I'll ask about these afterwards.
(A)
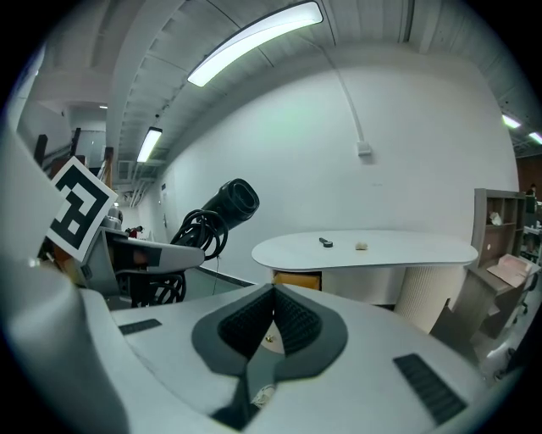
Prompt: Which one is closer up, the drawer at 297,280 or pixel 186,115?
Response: The drawer at 297,280.

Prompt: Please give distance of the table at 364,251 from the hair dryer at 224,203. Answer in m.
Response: 0.596 m.

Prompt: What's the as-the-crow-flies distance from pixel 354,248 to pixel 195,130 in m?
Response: 2.614 m.

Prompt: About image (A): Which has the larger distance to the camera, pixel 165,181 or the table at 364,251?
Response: Pixel 165,181.

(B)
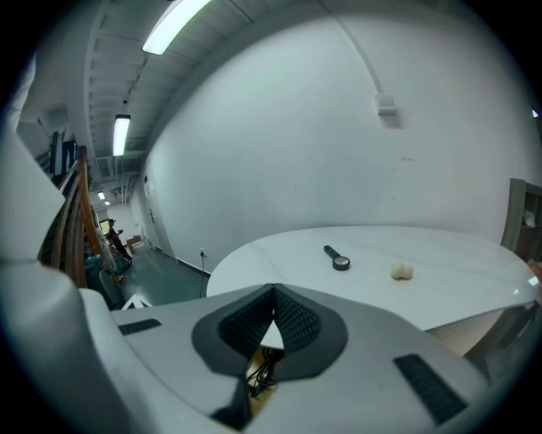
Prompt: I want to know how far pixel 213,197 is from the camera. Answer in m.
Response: 1.043 m.

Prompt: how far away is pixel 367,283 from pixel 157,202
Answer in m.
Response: 2.961 m.

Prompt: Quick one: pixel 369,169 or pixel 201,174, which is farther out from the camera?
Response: Pixel 201,174.

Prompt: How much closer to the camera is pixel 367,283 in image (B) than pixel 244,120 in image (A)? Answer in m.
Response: 0.967 m.

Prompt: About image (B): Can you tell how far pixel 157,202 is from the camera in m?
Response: 1.909 m.

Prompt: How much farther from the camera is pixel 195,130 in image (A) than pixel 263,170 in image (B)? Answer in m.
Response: 0.938 m.

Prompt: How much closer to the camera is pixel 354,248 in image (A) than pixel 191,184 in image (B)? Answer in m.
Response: 0.645 m.

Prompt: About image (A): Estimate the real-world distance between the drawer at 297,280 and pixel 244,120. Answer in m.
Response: 1.590 m.

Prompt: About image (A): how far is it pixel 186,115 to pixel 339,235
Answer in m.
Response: 2.695 m.

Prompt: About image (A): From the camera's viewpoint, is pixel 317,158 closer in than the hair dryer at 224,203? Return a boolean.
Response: False

